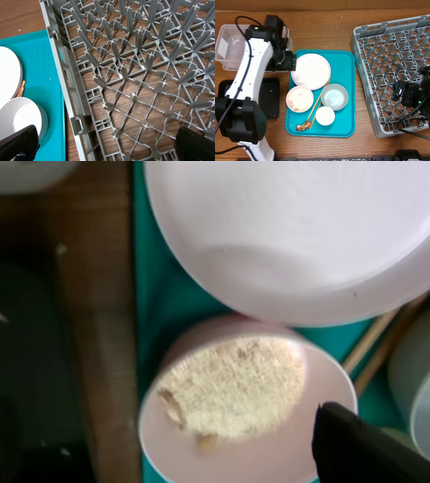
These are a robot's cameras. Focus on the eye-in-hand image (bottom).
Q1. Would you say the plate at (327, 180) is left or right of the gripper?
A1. right

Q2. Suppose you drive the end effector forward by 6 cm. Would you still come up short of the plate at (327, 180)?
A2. yes

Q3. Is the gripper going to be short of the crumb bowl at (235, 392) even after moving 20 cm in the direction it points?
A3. no

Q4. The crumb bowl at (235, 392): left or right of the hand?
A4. right

